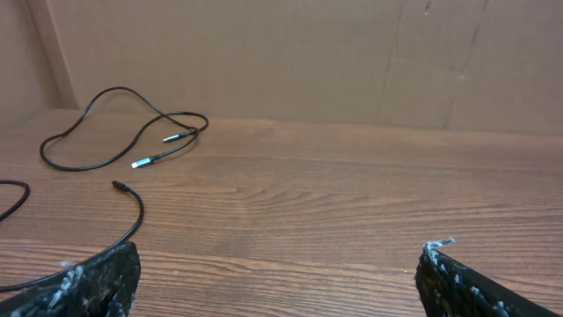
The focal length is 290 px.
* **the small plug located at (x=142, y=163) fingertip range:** 16.3 inches.
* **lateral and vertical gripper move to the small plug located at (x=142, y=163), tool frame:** Left by 8.7 inches, down by 5.1 inches.
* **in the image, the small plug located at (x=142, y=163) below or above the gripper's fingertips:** Above.
